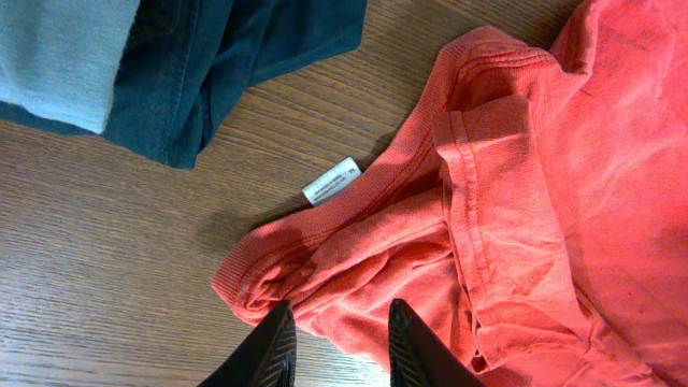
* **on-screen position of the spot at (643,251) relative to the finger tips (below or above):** Above.
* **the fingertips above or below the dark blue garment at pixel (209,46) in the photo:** Below.
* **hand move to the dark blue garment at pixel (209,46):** Left by 5.4 centimetres; up by 6.4 centimetres; forward by 7.9 centimetres.
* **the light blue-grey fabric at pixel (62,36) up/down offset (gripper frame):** Up by 6.9 centimetres.
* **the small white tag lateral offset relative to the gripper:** Left by 0.4 centimetres.
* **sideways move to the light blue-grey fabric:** Left by 8.0 centimetres.
